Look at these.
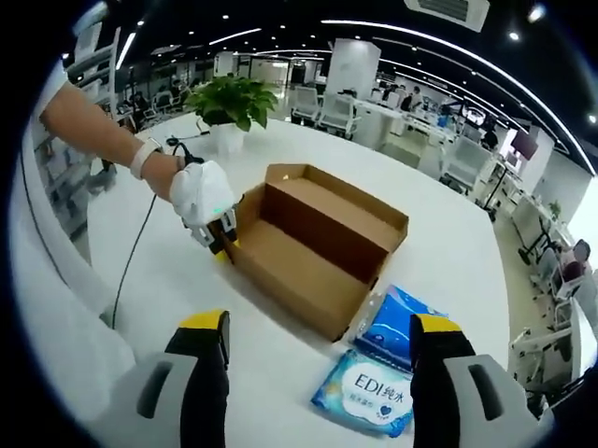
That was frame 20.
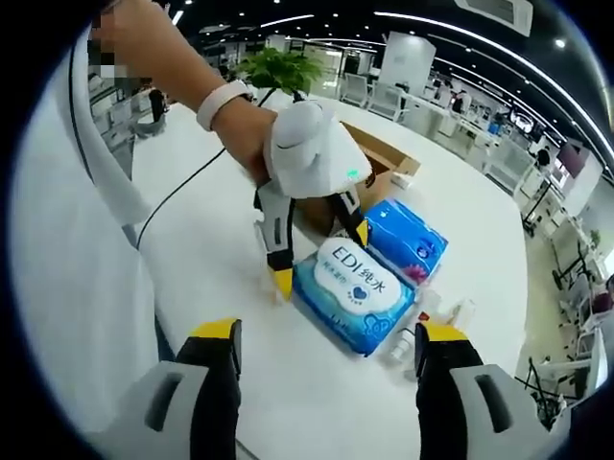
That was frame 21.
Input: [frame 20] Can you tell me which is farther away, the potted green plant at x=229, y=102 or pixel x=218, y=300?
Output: the potted green plant at x=229, y=102
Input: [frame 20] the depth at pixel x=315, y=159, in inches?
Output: approx. 29.1 inches
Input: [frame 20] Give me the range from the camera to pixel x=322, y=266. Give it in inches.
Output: approx. 14.8 inches
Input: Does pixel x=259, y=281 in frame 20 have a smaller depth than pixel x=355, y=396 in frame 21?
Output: no
